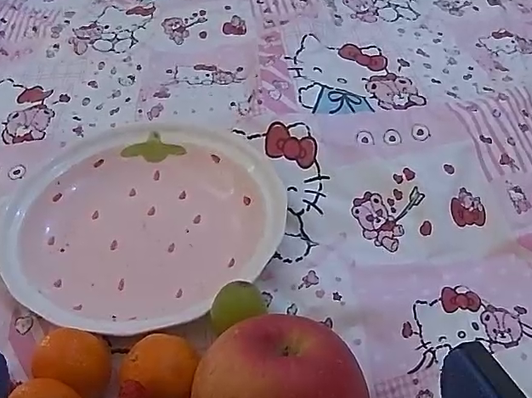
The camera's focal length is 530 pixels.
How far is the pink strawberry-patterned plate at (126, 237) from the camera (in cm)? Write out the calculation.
Physical size ≈ 19.7 cm
Opposite edges: (2, 278), (279, 180)
Size in pixels = √((279 − 2)² + (278 − 180)²) = 294 px
Depth = focal length × physical size ÷ size in pixels = 530 × 19.7 ÷ 294 = 35.5 cm
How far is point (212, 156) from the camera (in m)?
0.40
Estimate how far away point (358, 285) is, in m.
0.30
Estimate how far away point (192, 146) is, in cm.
41.1
